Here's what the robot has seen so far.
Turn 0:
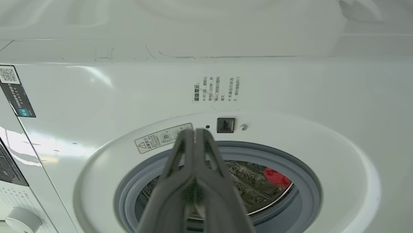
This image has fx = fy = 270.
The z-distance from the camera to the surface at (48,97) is 0.287 m.
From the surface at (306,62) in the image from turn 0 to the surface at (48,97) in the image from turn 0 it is 0.273 m.
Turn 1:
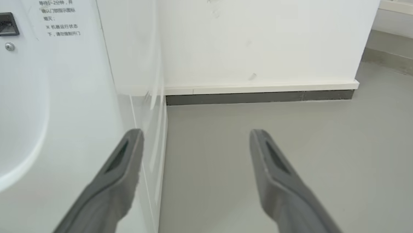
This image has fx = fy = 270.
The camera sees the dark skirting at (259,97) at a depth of 1.028 m.
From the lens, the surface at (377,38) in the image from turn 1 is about 1.403 m away.
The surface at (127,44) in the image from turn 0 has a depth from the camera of 0.291 m.
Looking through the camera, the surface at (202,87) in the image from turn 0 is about 0.285 m away.
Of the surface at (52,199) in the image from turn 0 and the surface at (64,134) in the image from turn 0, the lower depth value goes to the surface at (64,134) in the image from turn 0.
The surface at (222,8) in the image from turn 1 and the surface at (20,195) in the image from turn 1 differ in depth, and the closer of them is the surface at (20,195) in the image from turn 1.
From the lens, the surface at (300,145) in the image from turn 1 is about 0.841 m away.
